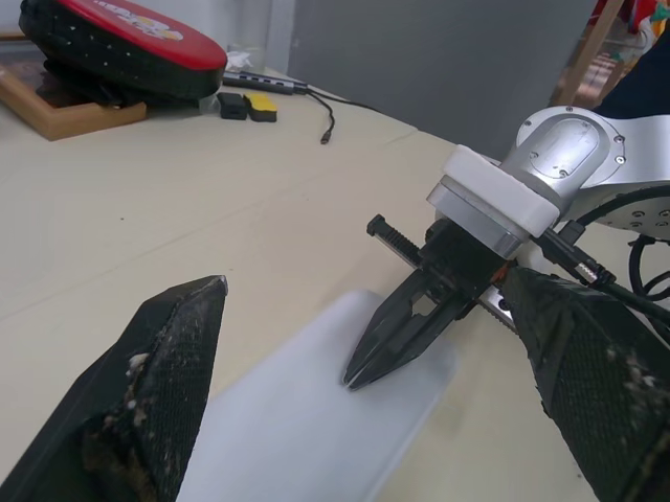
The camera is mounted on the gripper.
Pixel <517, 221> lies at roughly 16.8 cm from the camera.
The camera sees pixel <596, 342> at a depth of 6.9 cm.
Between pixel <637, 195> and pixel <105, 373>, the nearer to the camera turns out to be pixel <105, 373>.
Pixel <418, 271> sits 23.2 cm from the camera.
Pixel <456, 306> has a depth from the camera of 21.4 cm.
